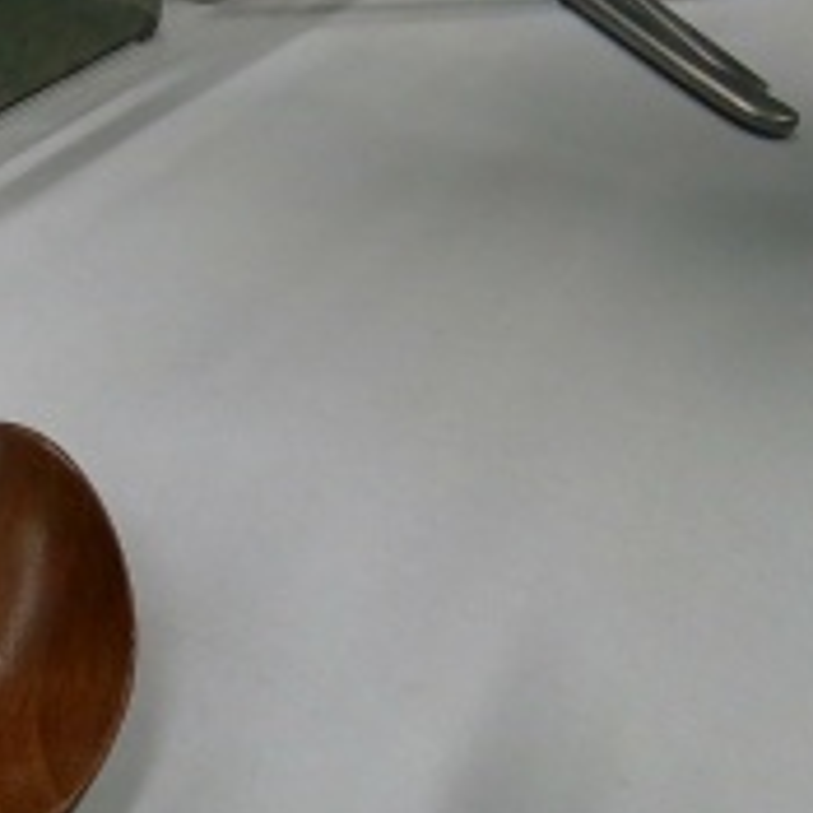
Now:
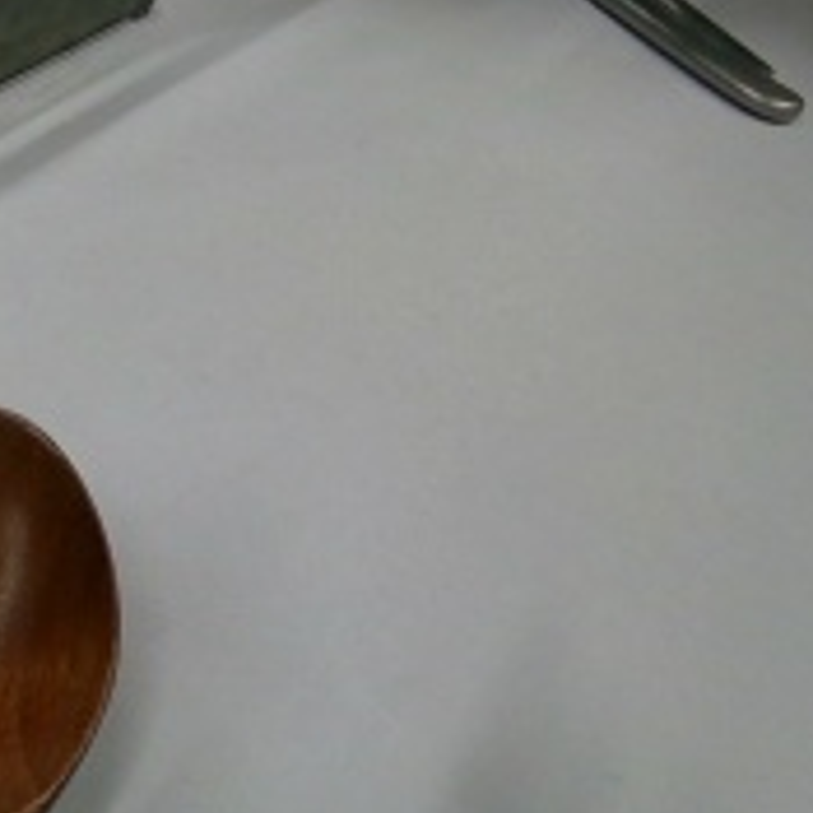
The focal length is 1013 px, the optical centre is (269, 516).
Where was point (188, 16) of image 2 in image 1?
[191, 38]
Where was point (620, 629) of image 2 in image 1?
[625, 635]
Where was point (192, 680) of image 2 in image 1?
[207, 689]
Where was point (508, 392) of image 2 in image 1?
[512, 404]
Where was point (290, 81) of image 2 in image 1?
[292, 101]
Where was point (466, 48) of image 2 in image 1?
[465, 67]
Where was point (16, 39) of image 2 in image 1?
[24, 63]
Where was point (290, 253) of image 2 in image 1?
[295, 269]
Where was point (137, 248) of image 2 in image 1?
[145, 266]
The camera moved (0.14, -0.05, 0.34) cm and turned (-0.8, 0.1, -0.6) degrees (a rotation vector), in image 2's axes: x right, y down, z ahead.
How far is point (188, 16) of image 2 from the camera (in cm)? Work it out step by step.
Same point in image 1: (191, 38)
Lens distortion: small
Corrected for the turn = (191, 38) rotated by (0.8, -0.1, 0.6) degrees = (194, 20)
Disparity in x = 194 − 188 = 6 px, too small to triangulate
Estimated depth ≈ 29.8 cm
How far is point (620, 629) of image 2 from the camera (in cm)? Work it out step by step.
Same point in image 1: (625, 635)
Lens distortion: small
Corrected for the turn = (625, 635) rotated by (0.8, -0.1, 0.6) degrees = (621, 624)
Disparity in y = 624 − 629 = -5 px, too small to triangulate
Estimated depth ≈ 17.1 cm
